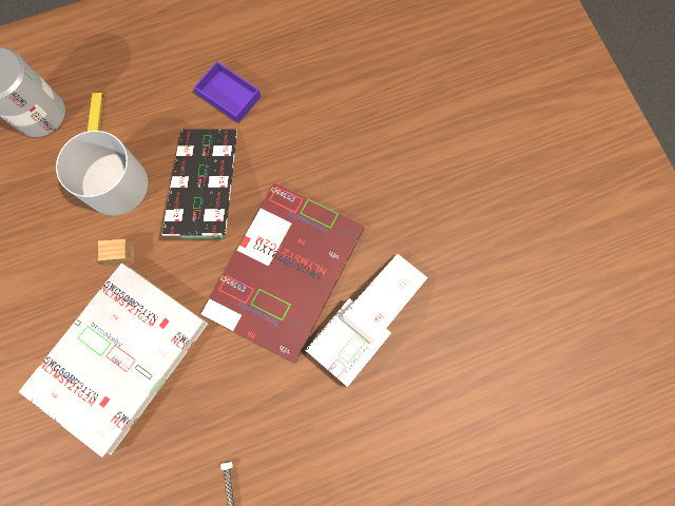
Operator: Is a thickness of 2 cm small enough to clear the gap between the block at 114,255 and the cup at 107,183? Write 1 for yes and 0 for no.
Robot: 1
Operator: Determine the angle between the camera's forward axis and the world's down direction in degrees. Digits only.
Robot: 14
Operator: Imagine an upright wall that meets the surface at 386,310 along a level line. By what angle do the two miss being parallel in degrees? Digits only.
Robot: 68
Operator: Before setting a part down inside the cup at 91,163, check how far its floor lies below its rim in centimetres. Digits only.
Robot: 7
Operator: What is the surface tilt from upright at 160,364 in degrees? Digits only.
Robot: 90
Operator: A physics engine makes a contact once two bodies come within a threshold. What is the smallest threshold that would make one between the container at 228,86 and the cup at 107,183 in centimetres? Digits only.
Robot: 13
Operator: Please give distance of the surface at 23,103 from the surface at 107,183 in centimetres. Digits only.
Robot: 14
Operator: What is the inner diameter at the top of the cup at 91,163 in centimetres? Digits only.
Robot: 9
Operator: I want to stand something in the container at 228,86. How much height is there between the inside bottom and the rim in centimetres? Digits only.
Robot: 2
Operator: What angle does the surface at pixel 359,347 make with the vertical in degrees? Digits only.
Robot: 90
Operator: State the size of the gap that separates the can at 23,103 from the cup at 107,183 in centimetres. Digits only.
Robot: 8
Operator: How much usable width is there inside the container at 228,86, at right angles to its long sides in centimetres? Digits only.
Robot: 5
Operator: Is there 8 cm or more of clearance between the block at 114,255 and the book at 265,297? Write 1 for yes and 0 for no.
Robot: 1
